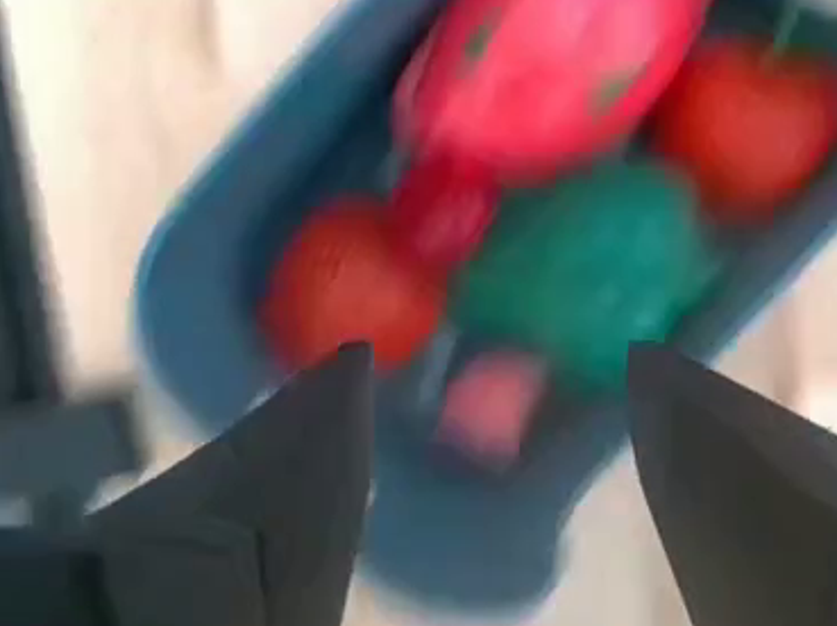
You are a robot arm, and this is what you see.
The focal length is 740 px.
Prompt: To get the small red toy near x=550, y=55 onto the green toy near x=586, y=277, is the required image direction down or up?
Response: down

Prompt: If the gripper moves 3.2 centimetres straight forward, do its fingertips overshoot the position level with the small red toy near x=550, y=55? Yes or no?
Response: no

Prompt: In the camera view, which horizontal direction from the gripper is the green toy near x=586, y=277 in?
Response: right

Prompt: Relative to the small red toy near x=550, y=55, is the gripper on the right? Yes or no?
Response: no

